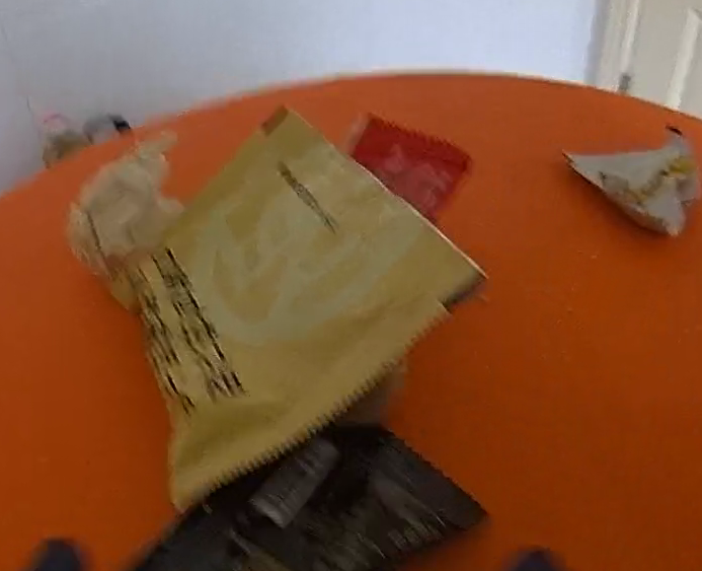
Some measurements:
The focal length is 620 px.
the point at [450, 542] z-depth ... 11.0 centimeters
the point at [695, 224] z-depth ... 17.6 centimeters
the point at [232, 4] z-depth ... 82.7 centimeters
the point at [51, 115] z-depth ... 83.0 centimeters
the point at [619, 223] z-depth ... 18.0 centimeters
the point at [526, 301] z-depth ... 15.8 centimeters
